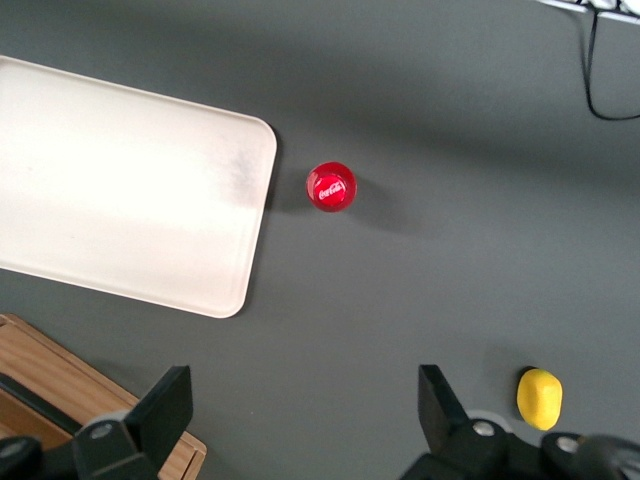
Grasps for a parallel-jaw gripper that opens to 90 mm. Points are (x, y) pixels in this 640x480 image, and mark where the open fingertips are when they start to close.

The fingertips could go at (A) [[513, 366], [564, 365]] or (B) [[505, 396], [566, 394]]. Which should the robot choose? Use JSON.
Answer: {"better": "B", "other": "slips"}

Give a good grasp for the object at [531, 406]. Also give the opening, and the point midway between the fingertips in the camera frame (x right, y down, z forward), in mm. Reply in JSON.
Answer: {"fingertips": [[506, 390], [563, 399]], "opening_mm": 82, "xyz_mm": [293, 216, 533]}

